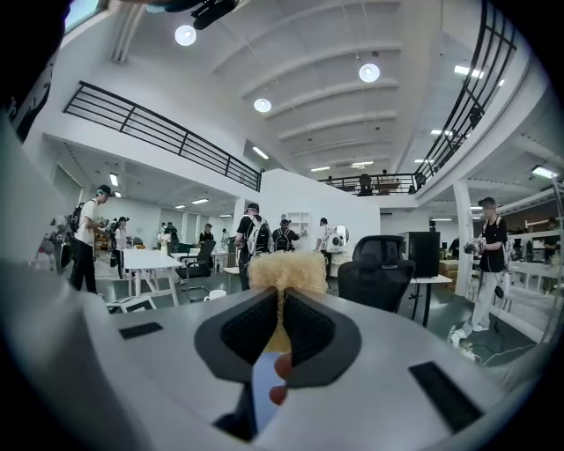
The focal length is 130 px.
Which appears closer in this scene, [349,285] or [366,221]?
[349,285]

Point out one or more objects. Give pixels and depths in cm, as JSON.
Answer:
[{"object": "sponge", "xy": [287, 270], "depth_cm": 10.5}]

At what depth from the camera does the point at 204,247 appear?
2049mm

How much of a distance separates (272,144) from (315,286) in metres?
6.193

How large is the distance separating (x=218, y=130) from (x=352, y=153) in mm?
5629

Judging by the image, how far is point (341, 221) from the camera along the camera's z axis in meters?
3.346

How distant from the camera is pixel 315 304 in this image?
7.1 centimetres

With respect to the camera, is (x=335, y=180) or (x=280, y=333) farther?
(x=335, y=180)

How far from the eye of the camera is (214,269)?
10.618 ft

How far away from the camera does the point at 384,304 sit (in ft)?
1.925

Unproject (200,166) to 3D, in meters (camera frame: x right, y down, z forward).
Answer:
(-2.083, -1.402, 2.901)

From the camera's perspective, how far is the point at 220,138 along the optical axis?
3452 millimetres

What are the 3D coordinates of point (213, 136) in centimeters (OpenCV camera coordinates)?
(-202.0, -247.4, 323.6)

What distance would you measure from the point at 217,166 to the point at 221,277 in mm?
2917

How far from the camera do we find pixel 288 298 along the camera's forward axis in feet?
0.309

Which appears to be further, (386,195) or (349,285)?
(386,195)

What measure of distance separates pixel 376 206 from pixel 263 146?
14.958 ft

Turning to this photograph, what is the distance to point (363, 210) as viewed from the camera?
10.346ft
